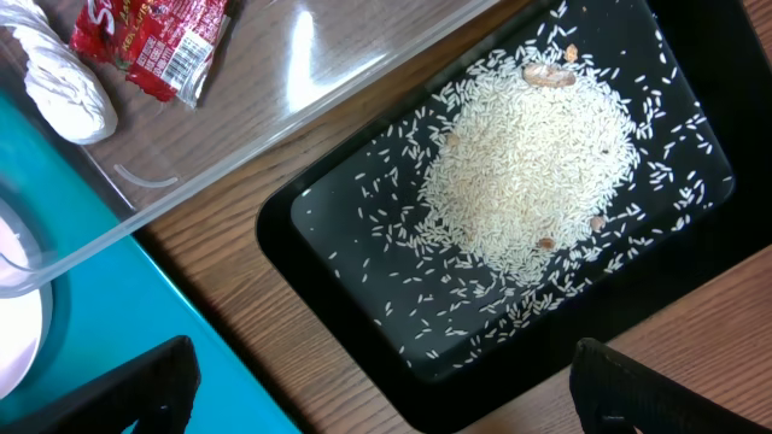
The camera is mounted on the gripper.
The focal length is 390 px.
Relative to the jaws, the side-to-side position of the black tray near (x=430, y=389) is 3.3 cm right.
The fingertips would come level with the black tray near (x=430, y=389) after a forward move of 12.9 cm.
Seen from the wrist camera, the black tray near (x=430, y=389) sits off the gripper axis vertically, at 15.7 cm down.
